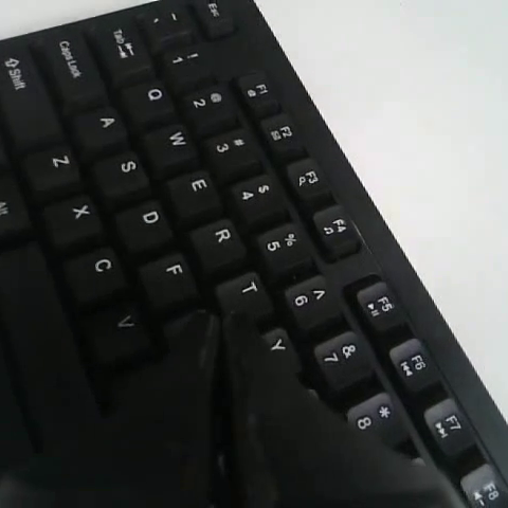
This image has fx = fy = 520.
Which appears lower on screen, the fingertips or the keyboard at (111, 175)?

the fingertips

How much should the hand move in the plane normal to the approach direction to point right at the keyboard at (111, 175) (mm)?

33 mm left and 33 mm up

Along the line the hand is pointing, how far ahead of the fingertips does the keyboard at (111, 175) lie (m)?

0.06 m

